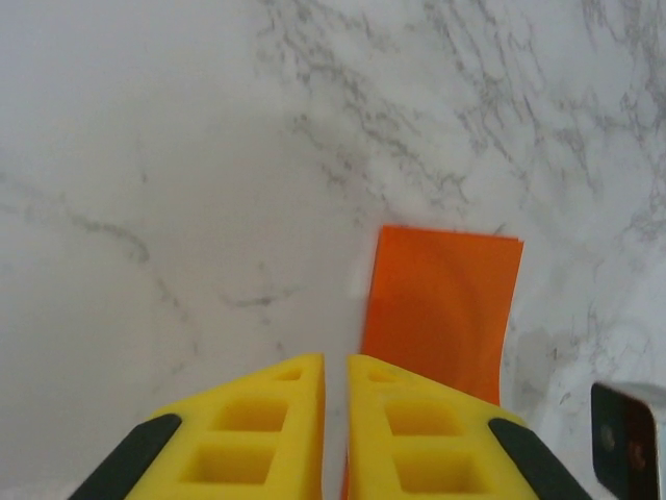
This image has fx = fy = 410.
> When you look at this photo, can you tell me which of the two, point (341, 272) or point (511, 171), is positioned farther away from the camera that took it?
point (511, 171)
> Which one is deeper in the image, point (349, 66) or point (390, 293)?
point (390, 293)
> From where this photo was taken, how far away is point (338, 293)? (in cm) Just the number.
13.9
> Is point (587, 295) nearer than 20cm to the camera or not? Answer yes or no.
No
